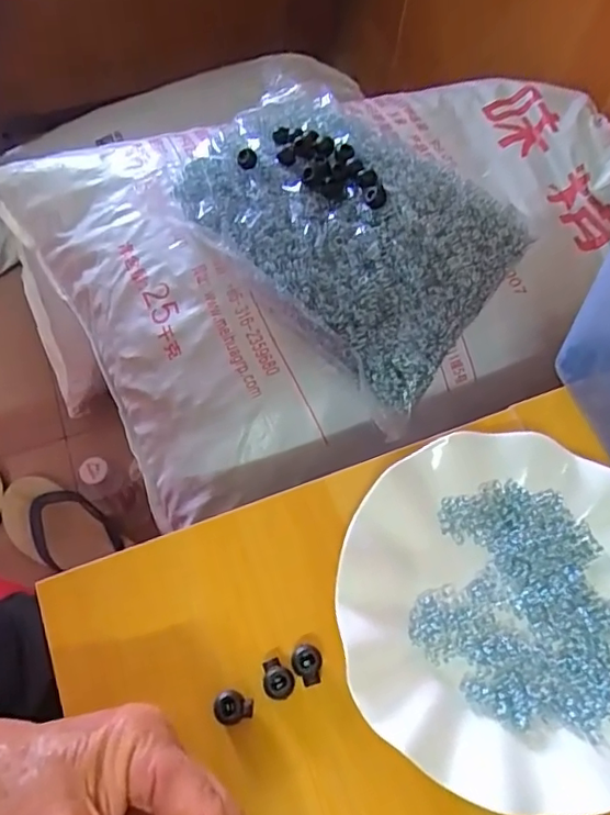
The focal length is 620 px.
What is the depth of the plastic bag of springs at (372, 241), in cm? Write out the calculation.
Opposite edges: (215, 134), (438, 371)
True size ≈ 26.4 cm
Size in the image = √((438 − 215)² + (371 − 134)²) = 325 px
Depth = focal length × true size ÷ size in the image = 620 × 26.4 ÷ 325 = 50.4 cm
